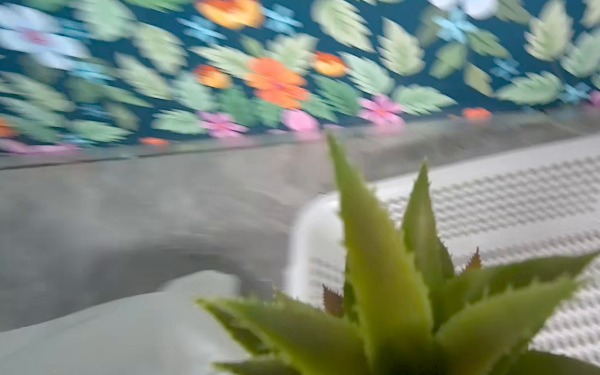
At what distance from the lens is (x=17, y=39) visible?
0.552 meters

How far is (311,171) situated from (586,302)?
0.366 m

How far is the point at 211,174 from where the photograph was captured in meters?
0.608

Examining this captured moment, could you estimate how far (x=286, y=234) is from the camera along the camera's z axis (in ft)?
1.673

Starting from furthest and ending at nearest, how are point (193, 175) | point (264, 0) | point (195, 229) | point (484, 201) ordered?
1. point (193, 175)
2. point (195, 229)
3. point (264, 0)
4. point (484, 201)

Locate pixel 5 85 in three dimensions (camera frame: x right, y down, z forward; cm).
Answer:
(-37.0, -12.3, 63.9)

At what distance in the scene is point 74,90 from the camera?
61.3cm

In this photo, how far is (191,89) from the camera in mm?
557

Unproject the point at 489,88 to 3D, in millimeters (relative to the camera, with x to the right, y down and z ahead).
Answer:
(228, -114, 423)

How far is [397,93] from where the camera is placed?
1.538ft

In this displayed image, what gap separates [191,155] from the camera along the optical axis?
2.114 ft

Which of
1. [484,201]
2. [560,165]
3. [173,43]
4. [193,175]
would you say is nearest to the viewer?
[560,165]

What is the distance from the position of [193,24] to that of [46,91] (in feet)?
0.913

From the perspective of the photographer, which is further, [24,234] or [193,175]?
[24,234]

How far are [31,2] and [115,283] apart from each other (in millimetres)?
311

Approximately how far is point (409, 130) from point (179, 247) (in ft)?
1.123

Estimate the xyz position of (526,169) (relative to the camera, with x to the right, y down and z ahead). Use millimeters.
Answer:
(204, -17, 305)

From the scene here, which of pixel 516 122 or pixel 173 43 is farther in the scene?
pixel 173 43

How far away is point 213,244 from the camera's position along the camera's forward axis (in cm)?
54.8

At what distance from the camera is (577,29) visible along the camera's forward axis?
330mm

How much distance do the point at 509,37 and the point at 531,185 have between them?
6.00 inches

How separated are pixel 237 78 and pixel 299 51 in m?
0.097

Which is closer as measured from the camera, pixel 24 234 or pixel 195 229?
pixel 195 229
